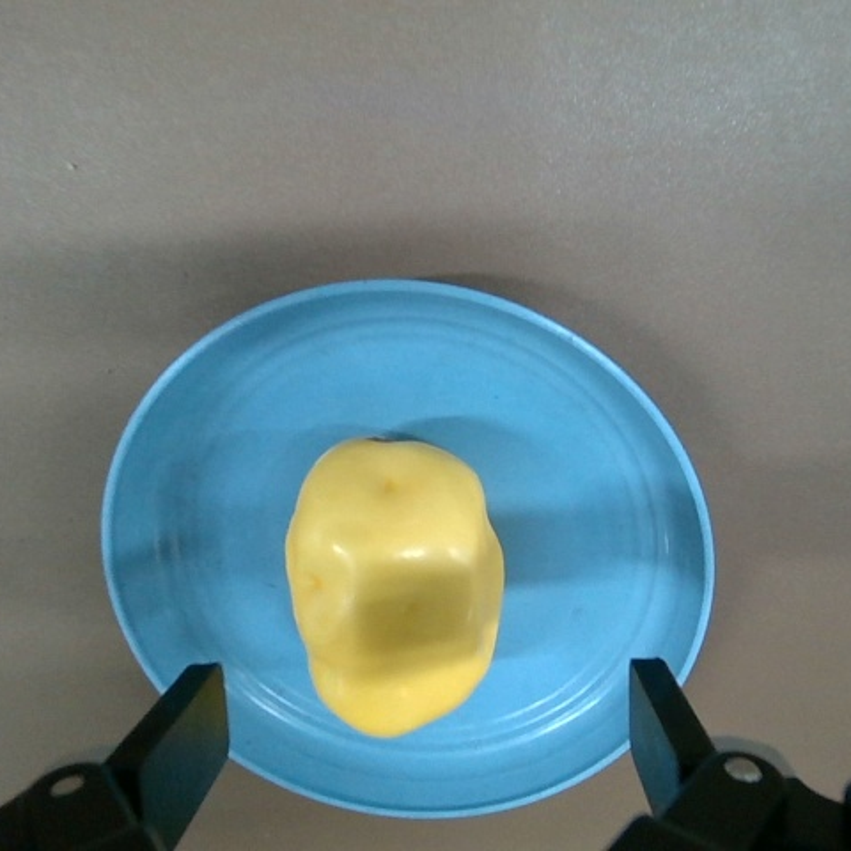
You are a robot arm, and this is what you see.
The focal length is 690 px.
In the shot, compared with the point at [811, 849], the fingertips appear higher.
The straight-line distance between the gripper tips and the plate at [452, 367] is 3.8 in.
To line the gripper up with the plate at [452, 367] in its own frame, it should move 0.2 in right and 2.8 in up.
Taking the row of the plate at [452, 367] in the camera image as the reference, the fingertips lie below it.
